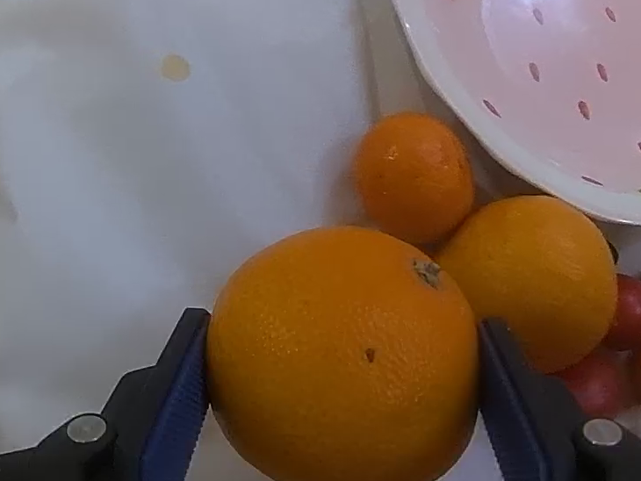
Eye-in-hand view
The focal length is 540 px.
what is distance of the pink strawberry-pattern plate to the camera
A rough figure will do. It's roughly 9 in from the lens.
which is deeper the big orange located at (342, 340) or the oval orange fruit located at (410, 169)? It's the oval orange fruit.
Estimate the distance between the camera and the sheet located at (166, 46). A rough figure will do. Looks like 7 in.
